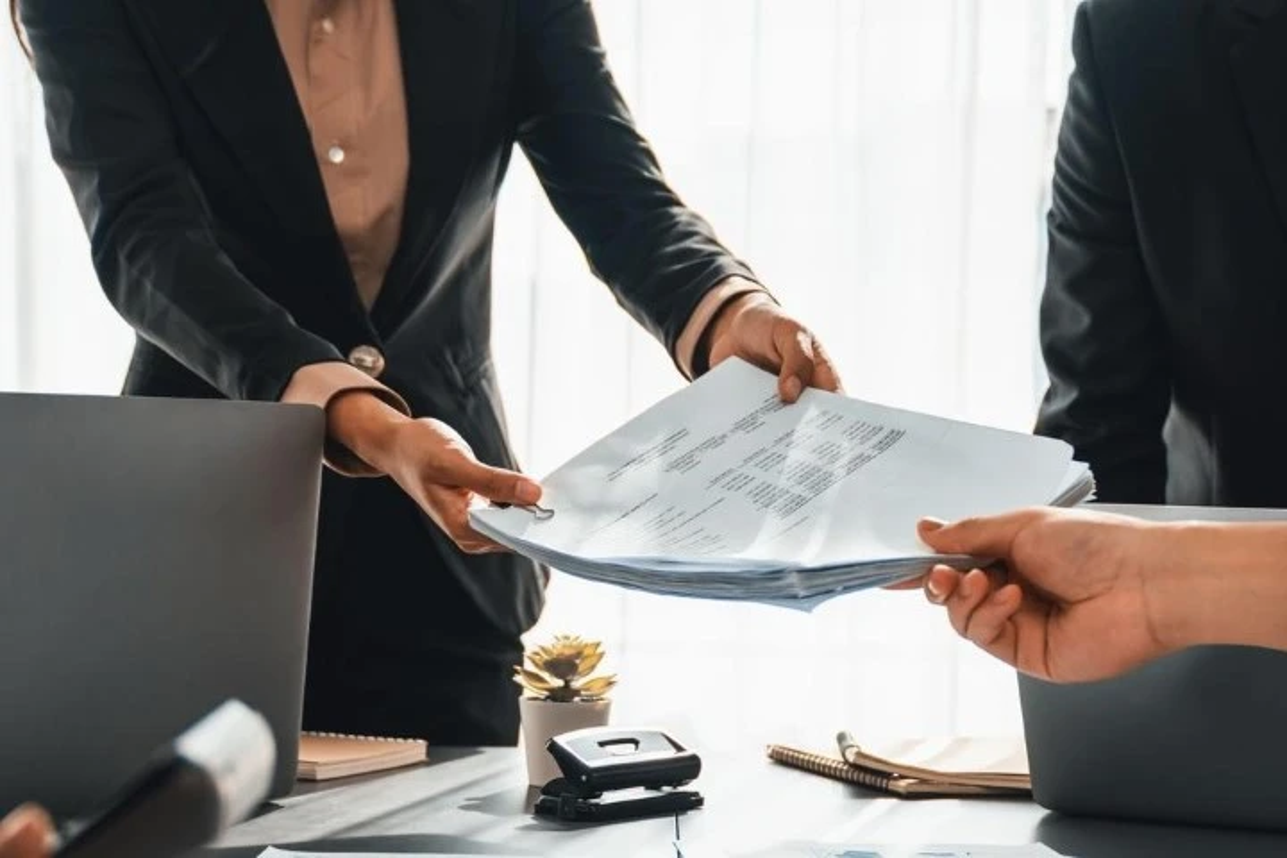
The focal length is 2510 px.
The range from the camera to the spiral notebook at <921, 765> is 1.6 metres.
The camera depth at the white ceramic pot is 1.6 metres.
